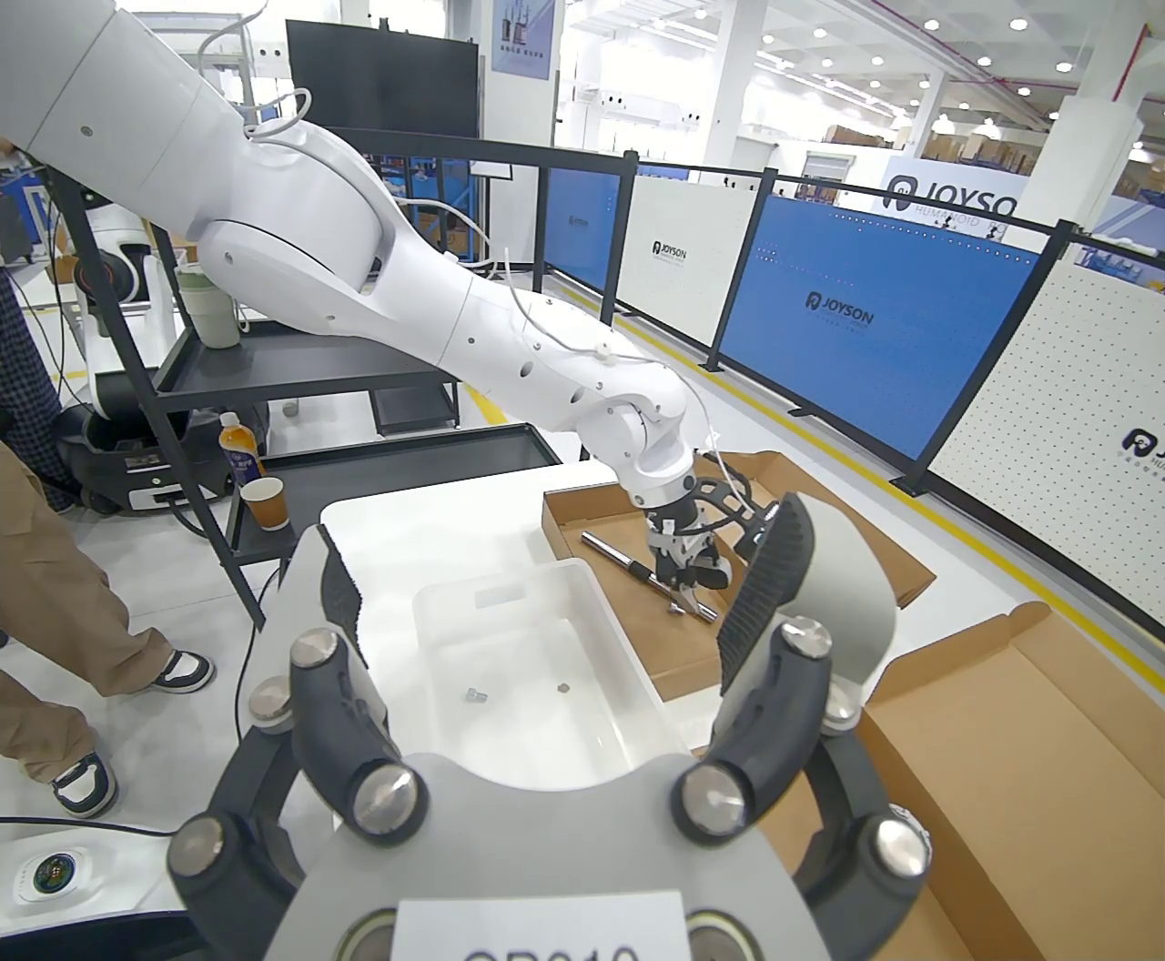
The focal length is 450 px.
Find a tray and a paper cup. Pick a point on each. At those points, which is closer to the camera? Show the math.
Tray: pixel (329, 475), depth ≈ 92.1 cm
Paper cup: pixel (260, 495), depth ≈ 77.3 cm
Compare the depths: 77.3 < 92.1
Closer to the camera: paper cup
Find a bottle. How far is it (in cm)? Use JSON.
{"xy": [237, 439], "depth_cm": 79.0}
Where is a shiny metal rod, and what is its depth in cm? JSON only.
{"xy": [588, 539], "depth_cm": 63.5}
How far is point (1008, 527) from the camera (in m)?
1.518
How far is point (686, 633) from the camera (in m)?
0.539
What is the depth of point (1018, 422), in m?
1.451
